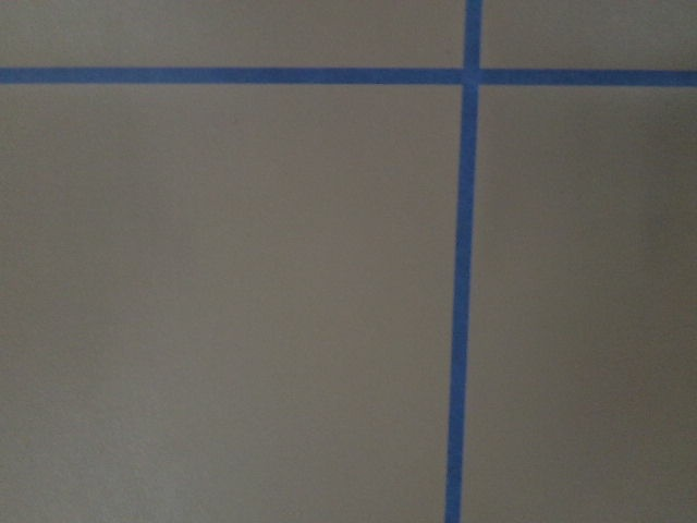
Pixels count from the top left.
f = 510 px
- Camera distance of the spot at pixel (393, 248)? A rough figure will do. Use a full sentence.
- Along the camera's viewing axis, the spot at pixel (393, 248) is 12 inches out.
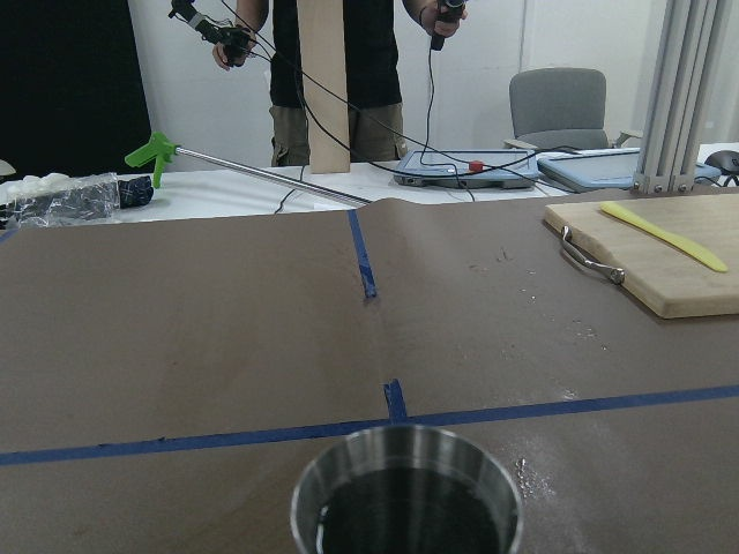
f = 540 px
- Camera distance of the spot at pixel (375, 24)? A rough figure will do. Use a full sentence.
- Along the camera's viewing axis, the spot at pixel (375, 24) is 58 inches out.
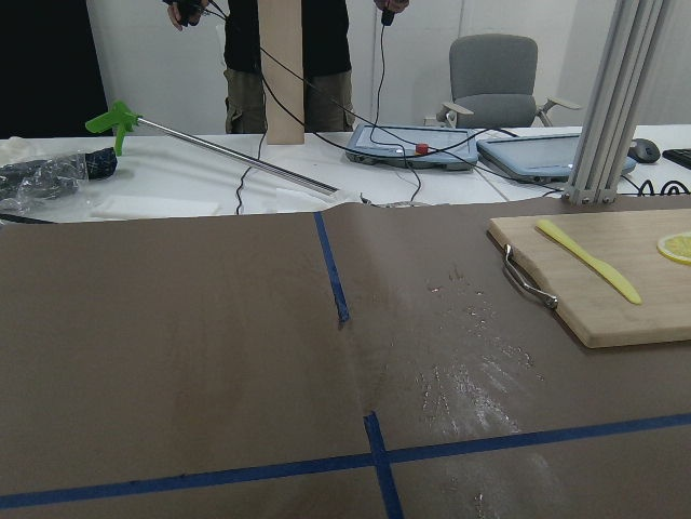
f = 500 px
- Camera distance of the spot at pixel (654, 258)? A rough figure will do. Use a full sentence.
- Along the camera's viewing axis, the spot at pixel (654, 258) is 22 inches out.
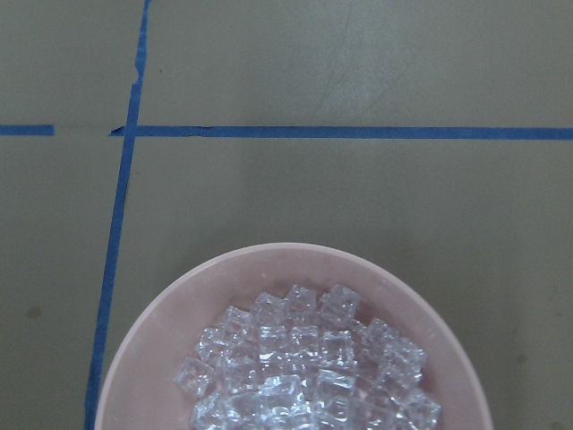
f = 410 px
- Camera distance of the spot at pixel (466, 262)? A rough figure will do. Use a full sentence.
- Along the camera's viewing axis, the spot at pixel (466, 262) is 12 inches out.
